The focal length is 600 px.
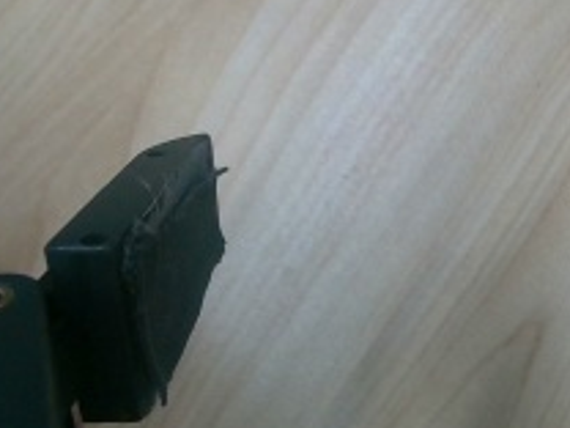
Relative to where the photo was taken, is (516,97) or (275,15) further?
(275,15)

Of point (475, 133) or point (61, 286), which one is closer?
point (61, 286)

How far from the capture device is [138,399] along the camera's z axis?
0.080m

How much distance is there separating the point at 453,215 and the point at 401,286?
0.072 ft

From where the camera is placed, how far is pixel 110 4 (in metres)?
0.206

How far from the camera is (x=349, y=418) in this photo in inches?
5.32

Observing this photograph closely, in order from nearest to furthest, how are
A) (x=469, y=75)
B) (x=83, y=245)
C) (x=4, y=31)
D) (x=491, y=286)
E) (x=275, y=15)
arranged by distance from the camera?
1. (x=83, y=245)
2. (x=491, y=286)
3. (x=469, y=75)
4. (x=275, y=15)
5. (x=4, y=31)

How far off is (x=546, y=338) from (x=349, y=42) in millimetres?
97

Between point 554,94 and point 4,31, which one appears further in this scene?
point 4,31

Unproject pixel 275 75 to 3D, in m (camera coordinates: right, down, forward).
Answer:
(-0.002, -0.041, 0.174)

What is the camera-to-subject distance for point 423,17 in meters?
0.166

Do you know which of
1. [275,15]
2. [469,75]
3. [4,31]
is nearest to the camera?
[469,75]

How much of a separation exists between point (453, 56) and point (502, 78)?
15 millimetres

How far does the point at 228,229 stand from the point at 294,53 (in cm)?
5.6

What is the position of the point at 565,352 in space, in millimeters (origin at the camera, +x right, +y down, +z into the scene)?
(62, 31, 125)

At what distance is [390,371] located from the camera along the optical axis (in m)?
0.136

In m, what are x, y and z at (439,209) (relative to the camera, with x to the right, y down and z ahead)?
(0.039, -0.001, 0.145)

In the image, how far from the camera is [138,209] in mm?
82

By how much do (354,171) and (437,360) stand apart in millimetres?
52

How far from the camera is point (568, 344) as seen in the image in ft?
0.412

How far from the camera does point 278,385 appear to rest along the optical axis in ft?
0.469

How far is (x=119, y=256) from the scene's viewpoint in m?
0.075
